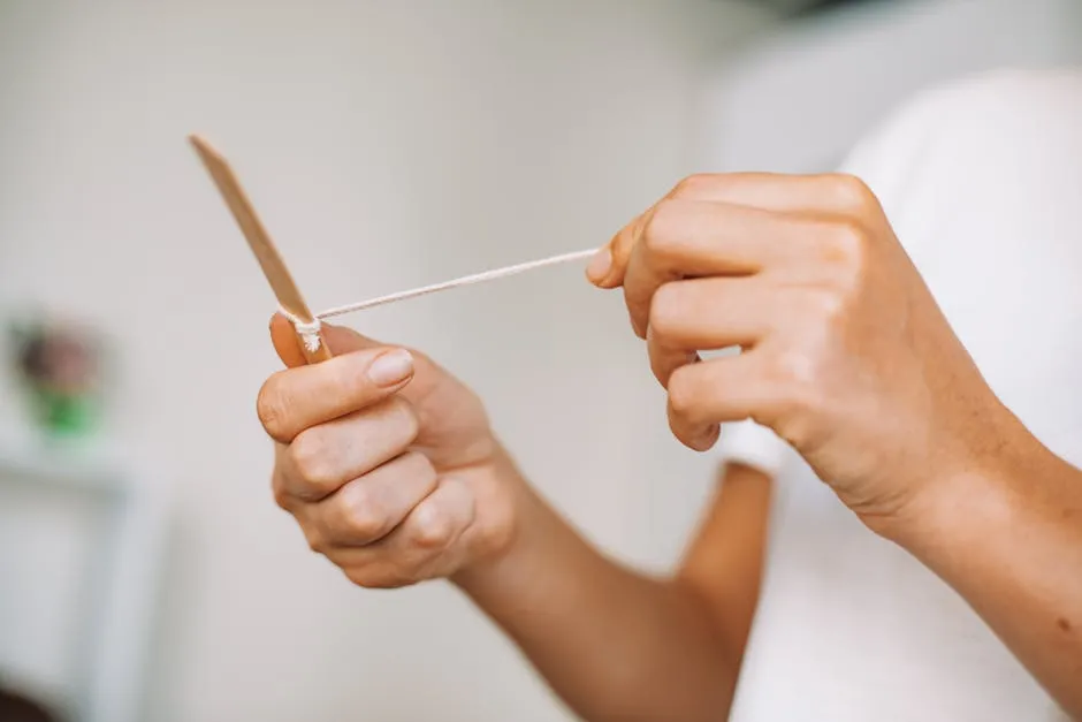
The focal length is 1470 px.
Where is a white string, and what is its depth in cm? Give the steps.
Location: (412, 293)
Endpoints: (295, 327), (596, 249)
Size in the image = sqrt((596 - 295)^2 + (327 - 249)^2) = 311 px
True size ≈ 11.7 cm
Depth = focal length * true size / size in the image = 1470 * 11.7 / 311 = 55.3 cm
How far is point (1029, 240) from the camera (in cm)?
62.6
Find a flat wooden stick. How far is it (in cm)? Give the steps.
Location: (264, 250)
Endpoints: (195, 135), (324, 358)
Size in the image = sqrt((324 - 195)^2 + (358 - 135)^2) = 258 px
True size ≈ 8.9 cm
Depth = focal length * true size / size in the image = 1470 * 8.9 / 258 = 50.7 cm
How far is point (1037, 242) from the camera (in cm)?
62.4
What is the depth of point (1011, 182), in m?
0.646
